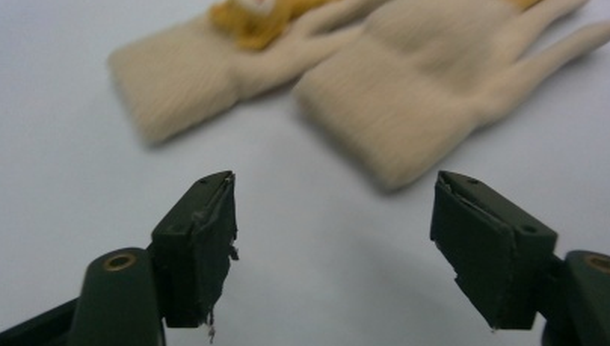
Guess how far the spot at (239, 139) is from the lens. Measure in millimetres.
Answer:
168 millimeters
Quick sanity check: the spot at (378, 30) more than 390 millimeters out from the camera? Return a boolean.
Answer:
false
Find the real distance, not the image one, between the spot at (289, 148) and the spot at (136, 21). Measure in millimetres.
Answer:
163 millimeters
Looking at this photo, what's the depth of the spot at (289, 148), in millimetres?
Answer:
163 millimeters
